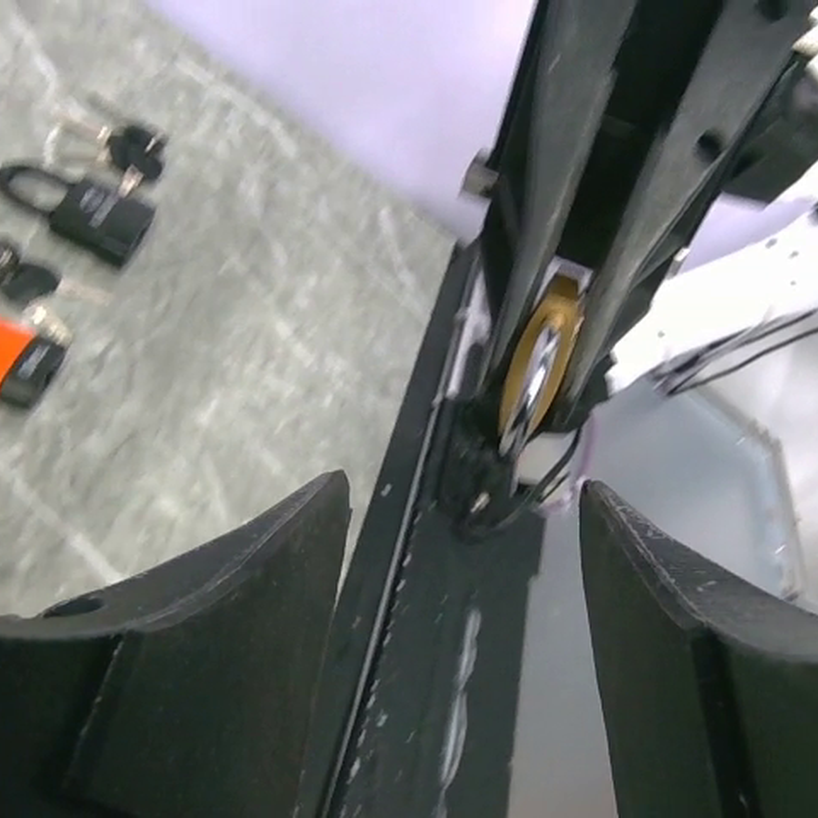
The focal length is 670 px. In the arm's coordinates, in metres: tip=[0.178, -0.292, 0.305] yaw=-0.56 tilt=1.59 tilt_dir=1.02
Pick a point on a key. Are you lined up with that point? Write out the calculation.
Key: pixel (28, 282)
Spot straight below the gripper: (132, 752)
Offset right in the picture ≈ -0.150 m
Offset up in the picture ≈ 0.239 m
Picture right, in the arm's axes = (cos(yaw), sin(yaw)) = (cos(-0.56), sin(-0.56)) = (0.847, -0.531)
Picture up, in the arm's axes = (-sin(yaw), cos(yaw)) = (0.531, 0.847)
Move = offset right · picture right + offset up · picture up = -0.150 · (0.847, -0.531) + 0.239 · (0.531, 0.847) = (0.000, 0.282) m
Target = tip + move = (0.178, -0.292) + (0.000, 0.282) = (0.178, -0.010) m
Distance to move = √(0.000² + 0.282²) = 0.282 m
Lined up (within 0.02 m)? 0.282 ≥ 0.02, so no
